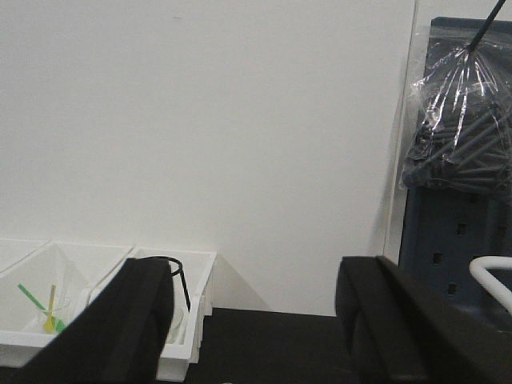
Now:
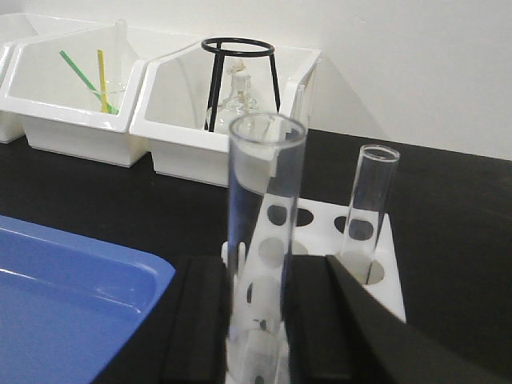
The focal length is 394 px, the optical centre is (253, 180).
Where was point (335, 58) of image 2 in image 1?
[227, 256]
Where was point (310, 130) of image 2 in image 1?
[215, 310]
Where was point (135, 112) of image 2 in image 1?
hidden
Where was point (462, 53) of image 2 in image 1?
[308, 250]
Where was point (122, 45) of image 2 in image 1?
[61, 258]
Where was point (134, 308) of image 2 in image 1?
out of view
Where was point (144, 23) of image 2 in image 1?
[79, 240]
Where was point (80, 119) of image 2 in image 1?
[38, 342]
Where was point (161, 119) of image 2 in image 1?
hidden
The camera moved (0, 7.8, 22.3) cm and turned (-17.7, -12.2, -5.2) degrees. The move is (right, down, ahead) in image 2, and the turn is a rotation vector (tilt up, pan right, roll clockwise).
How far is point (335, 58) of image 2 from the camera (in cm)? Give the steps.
Same point in image 1: (227, 256)
Lens distortion: small
Without the rotation = (227, 256) rotated by (17.7, 12.2, 5.2) degrees = (311, 134)
Disparity in y = 134 - 58 = 76 px
Pixels from centre = 134 - 180 = -46 px
Depth = (focal length × move down - pixels from centre × move ahead) / disparity = (394 × 7.8 - (-46) × 22.3) / 76 = (3073.2 - (-1025.8)) / 76 = 4099 / 76 = 53.9 cm
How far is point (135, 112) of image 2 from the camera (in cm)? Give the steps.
Same point in image 1: hidden, so can't triangulate
Depth ≈ 39.4 cm
